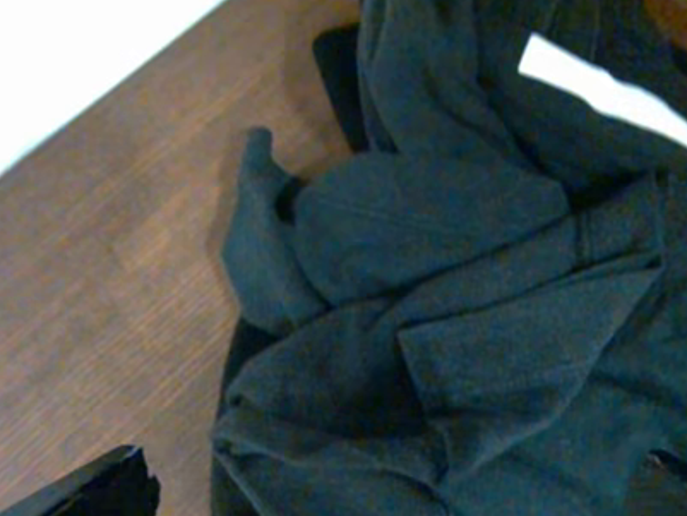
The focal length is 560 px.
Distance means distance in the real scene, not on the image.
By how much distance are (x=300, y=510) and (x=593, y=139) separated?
144mm

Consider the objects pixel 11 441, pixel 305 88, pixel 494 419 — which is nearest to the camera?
pixel 494 419

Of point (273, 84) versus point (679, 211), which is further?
point (273, 84)

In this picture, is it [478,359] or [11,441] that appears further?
[11,441]

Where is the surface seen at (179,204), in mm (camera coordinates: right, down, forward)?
(-71, -23, 249)

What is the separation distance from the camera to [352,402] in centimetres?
16.3

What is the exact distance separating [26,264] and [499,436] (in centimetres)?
21.4

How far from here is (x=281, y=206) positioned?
21.1 centimetres

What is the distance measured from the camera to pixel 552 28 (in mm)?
173

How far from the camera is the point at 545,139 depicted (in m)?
0.180

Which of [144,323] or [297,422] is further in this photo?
[144,323]

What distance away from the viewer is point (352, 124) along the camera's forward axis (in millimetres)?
241

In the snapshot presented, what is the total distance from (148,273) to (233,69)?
10.5 centimetres

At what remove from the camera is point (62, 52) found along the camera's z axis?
25.8 cm

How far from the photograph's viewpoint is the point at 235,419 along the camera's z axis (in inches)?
6.69

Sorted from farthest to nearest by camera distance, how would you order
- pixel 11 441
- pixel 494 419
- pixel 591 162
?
pixel 11 441 > pixel 591 162 > pixel 494 419

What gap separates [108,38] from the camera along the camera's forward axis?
0.266m

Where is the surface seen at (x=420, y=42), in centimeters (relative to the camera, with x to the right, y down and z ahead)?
(2.4, -6.7, 17.4)

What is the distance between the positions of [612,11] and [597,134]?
0.049 meters

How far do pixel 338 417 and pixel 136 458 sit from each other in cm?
7.8

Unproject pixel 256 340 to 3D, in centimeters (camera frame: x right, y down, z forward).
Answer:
(-3.1, 2.9, 20.1)

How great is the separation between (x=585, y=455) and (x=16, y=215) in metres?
0.256

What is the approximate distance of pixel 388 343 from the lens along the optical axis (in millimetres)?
166
